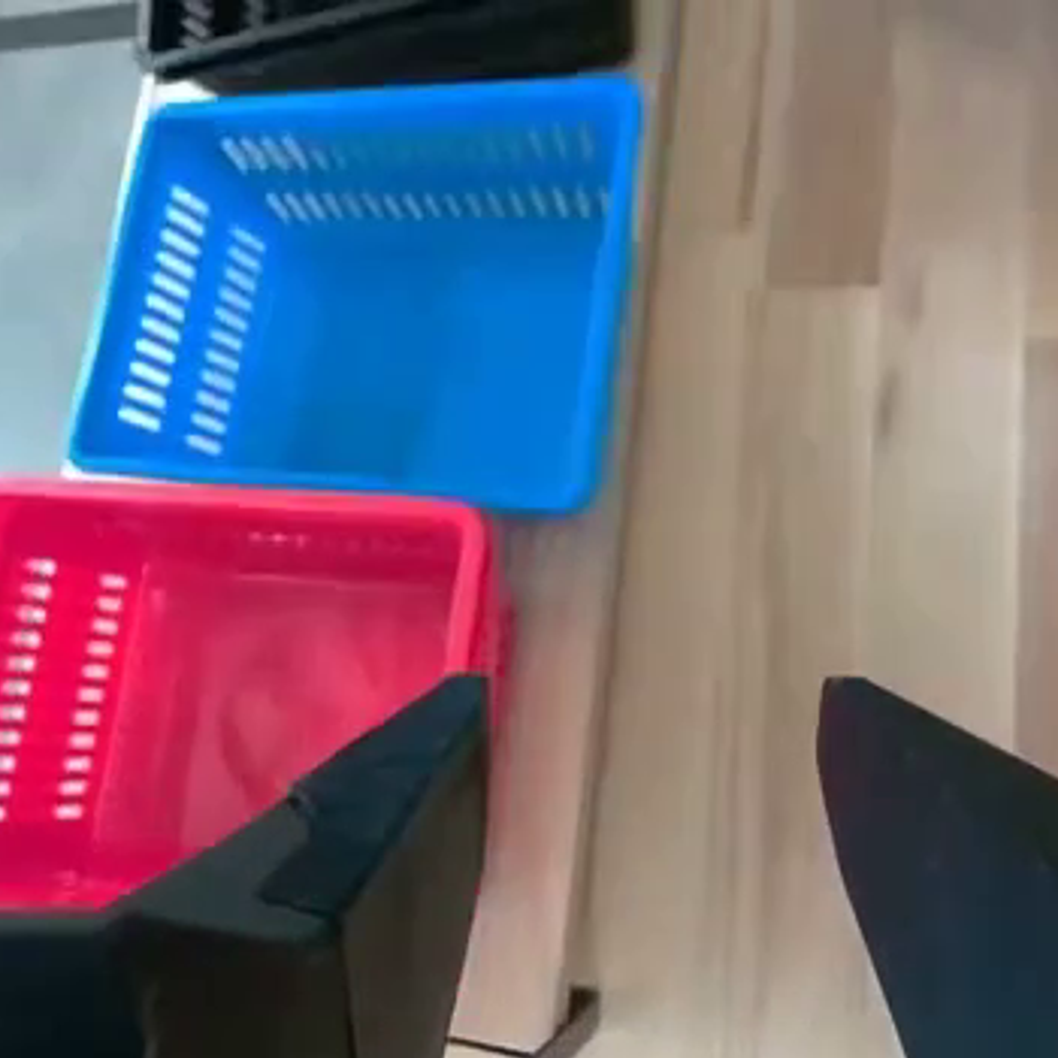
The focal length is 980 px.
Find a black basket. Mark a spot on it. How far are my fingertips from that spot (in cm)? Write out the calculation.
Where the fingertips would meet: at (675, 725), depth ≈ 11.0 cm
Black basket: at (237, 46), depth ≈ 32.4 cm
Ahead = object depth − fingertip depth = 32.4 − 11.0 = 21.4 cm
Right of the fingertips ≈ -12.6 cm
Down from the fingertips ≈ -18.8 cm
Distance = √(ahead² + right² + down²) = √(21.4² + (-12.6)² + (-18.8)²) = 31.1 cm
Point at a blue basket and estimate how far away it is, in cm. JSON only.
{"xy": [358, 331], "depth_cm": 33.2}
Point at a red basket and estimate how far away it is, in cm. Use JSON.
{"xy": [197, 630], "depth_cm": 31.9}
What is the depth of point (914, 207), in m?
0.32
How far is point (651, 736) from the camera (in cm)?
31.4
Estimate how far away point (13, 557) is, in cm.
28.6
